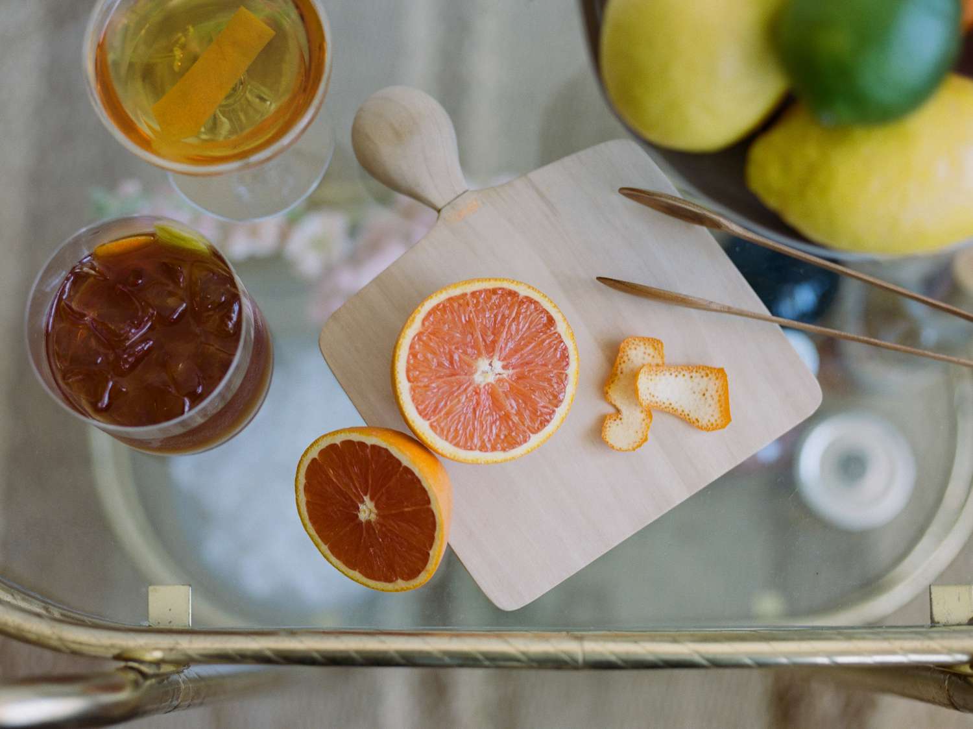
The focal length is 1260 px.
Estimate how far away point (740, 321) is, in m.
0.51
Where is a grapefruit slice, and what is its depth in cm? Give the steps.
Position in the image: (486, 370)
Edges: (418, 436), (554, 304)
Apparent size = √((554 − 418)² + (436 − 304)²) = 190 px
Real size ≈ 7.3 cm
Depth = focal length × real size ÷ apparent size = 1260 × 7.3 ÷ 190 = 48.4 cm
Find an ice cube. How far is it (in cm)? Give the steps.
Position in the image: (110, 311)
Edges: (71, 290), (146, 329)
Apparent size = √((146 − 71)² + (329 − 290)²) = 85 px
Real size ≈ 3.2 cm
Depth = focal length × real size ÷ apparent size = 1260 × 3.2 ÷ 85 = 47.4 cm
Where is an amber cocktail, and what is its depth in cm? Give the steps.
Position in the image: (150, 336)
Edges: (52, 258), (251, 417)
Apparent size = √((251 − 52)² + (417 − 258)²) = 255 px
Real size ≈ 9.6 cm
Depth = focal length × real size ÷ apparent size = 1260 × 9.6 ÷ 255 = 47.4 cm
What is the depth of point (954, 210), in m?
0.40
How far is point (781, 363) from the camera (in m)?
0.51
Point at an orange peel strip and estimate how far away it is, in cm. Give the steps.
Position in the image: (211, 76)
Edges: (163, 134), (259, 19)
Apparent size = √((259 − 163)² + (134 − 19)²) = 150 px
Real size ≈ 5.7 cm
Depth = focal length × real size ÷ apparent size = 1260 × 5.7 ÷ 150 = 47.9 cm
